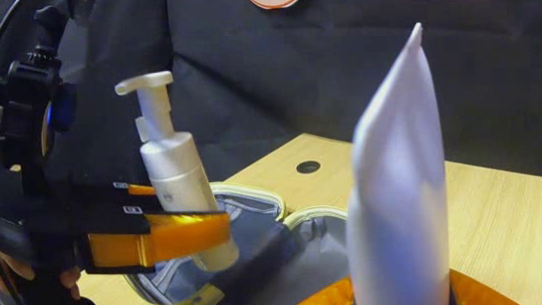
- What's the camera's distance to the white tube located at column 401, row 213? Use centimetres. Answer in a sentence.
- The white tube located at column 401, row 213 appears at a camera distance of 8.9 cm.
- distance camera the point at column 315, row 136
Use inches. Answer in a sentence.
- The z-distance from the camera to the point at column 315, row 136 is 32.0 in.
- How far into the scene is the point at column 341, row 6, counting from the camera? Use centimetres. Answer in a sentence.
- The point at column 341, row 6 lies at roughly 51.4 cm from the camera.
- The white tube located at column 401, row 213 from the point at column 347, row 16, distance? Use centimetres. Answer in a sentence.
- The straight-line distance between the white tube located at column 401, row 213 and the point at column 347, row 16 is 52.8 cm.
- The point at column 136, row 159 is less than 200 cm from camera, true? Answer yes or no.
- yes
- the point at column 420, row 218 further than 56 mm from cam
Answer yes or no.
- yes
